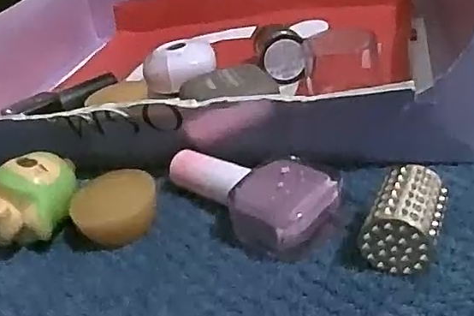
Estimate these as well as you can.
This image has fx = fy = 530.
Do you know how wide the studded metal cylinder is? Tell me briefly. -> Close to 24 mm.
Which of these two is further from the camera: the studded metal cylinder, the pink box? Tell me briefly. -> the pink box
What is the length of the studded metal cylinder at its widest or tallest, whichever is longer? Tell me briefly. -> 38 mm, roughly.
